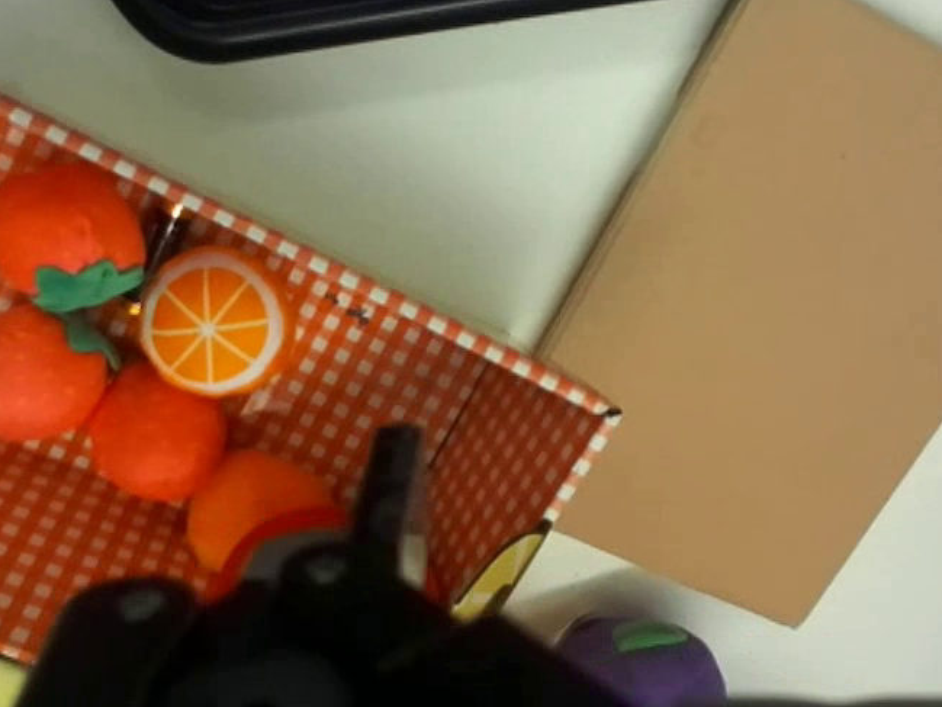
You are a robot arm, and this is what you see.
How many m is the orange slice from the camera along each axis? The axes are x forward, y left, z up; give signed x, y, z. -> 0.385, 0.102, 0.005
